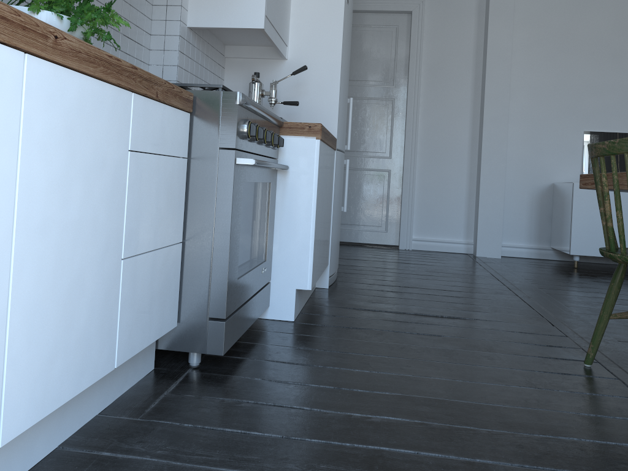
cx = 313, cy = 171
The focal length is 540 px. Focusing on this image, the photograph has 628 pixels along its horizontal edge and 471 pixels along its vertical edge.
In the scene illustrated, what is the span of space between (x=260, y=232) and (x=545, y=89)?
159 inches

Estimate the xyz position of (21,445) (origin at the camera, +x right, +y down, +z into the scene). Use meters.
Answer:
(-0.58, 0.55, 1.08)

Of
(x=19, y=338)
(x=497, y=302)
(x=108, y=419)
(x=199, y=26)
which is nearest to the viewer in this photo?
(x=19, y=338)

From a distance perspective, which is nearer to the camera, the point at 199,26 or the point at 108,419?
the point at 108,419

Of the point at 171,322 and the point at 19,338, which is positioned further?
the point at 171,322

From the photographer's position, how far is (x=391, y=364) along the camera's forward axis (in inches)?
74.0

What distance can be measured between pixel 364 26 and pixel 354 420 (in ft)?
15.1

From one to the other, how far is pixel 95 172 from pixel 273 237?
1.29m

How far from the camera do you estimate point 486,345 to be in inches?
85.8

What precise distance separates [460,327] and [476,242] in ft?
9.03

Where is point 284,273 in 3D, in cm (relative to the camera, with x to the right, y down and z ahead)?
(-13, 45, 239)

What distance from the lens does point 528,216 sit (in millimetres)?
5176

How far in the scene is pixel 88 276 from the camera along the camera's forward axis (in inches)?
45.6

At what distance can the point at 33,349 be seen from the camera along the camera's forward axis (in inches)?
38.9

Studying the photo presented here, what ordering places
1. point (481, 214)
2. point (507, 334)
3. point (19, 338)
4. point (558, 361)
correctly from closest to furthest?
point (19, 338), point (558, 361), point (507, 334), point (481, 214)

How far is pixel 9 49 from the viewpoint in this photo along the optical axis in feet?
2.89

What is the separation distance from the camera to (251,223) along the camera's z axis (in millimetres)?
1981

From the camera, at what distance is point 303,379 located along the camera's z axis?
1.69 m

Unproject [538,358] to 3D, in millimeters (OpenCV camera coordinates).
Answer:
(853, 711, 2049)

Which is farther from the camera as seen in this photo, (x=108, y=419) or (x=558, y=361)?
(x=558, y=361)

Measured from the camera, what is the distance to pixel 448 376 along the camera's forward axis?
1.79 meters

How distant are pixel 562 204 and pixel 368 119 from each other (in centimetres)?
196

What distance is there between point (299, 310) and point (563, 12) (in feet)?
13.8
